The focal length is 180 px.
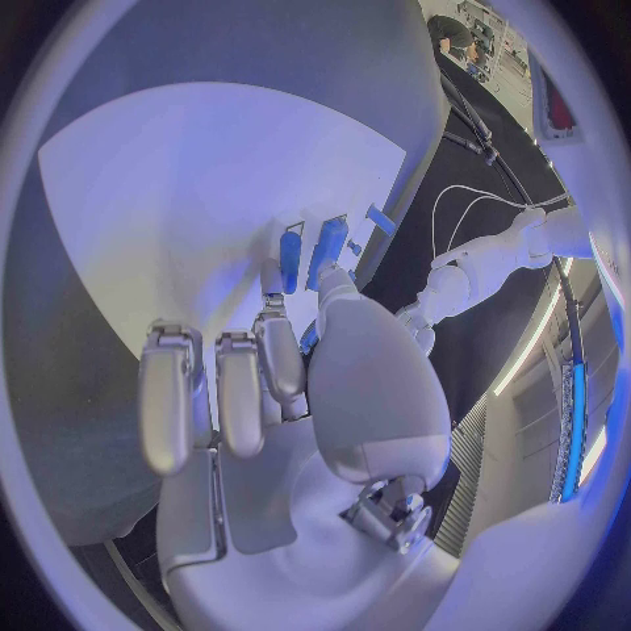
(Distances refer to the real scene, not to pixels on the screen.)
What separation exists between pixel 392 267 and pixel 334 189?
67.7 centimetres

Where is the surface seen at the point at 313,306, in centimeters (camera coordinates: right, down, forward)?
(0.7, -1.1, 30.1)

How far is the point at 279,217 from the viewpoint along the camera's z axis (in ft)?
0.39

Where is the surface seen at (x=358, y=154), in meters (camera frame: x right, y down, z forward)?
(0.047, -0.125, 0.142)

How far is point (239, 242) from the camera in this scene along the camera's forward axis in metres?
0.10

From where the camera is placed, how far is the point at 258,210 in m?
0.10

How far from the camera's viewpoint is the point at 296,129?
84mm

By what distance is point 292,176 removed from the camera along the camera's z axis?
0.10 m

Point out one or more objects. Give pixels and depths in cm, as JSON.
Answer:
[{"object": "block", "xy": [326, 251], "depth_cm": 15.0}]

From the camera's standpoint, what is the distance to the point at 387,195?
10.74 inches

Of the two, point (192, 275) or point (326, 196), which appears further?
point (326, 196)

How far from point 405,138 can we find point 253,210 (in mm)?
271

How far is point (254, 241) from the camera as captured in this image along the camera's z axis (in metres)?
0.11

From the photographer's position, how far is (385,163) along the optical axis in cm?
19.6

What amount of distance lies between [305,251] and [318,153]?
0.07 meters

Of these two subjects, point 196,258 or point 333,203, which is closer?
point 196,258

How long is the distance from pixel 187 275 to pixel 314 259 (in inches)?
4.16

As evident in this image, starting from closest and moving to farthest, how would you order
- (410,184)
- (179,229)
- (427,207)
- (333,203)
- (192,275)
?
(179,229) → (192,275) → (333,203) → (410,184) → (427,207)
